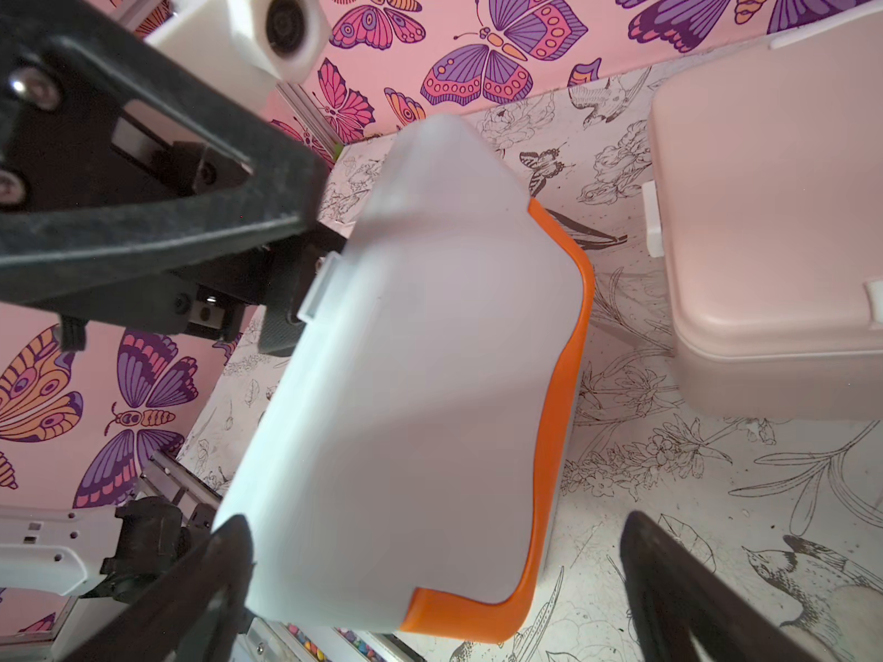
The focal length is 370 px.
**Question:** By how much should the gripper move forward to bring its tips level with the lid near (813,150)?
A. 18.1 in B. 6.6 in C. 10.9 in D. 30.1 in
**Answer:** B

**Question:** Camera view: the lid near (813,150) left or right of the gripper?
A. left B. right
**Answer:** B

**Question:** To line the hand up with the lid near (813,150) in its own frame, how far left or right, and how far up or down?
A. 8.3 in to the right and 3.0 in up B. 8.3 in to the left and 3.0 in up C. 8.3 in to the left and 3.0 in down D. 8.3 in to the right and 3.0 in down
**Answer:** A

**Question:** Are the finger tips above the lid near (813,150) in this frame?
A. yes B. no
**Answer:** B

